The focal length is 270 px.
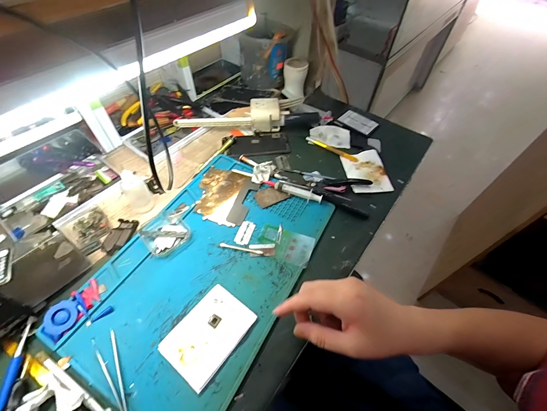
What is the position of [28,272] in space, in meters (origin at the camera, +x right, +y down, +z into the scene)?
(-0.294, 0.081, 0.320)

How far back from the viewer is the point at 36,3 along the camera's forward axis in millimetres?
207

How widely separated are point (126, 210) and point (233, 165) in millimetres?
200

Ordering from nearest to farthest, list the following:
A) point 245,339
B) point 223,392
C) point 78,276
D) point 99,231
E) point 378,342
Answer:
point 378,342 → point 223,392 → point 245,339 → point 78,276 → point 99,231

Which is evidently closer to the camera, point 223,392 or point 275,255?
point 223,392

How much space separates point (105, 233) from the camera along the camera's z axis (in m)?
0.421

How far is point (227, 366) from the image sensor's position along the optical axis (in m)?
0.313

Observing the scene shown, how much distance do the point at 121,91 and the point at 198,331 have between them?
538mm

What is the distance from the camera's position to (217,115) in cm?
59.4

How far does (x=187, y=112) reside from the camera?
60.1 cm

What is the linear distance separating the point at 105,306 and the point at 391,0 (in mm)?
1259

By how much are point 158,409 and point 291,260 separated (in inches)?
9.09

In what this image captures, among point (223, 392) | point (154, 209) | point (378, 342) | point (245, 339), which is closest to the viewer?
point (378, 342)

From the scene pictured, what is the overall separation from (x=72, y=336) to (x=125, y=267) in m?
0.097

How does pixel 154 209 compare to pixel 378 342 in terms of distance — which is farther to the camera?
pixel 154 209

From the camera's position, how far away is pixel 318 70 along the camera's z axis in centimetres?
61.2

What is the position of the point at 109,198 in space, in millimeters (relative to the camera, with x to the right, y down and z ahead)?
(-285, -12, 464)

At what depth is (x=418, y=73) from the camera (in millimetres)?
2137

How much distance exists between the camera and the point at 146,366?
31.0 centimetres

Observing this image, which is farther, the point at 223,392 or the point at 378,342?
the point at 223,392

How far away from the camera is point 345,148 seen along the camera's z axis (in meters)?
0.557

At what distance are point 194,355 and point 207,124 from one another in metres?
0.430

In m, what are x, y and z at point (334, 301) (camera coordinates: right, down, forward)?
(0.062, 0.097, 0.269)
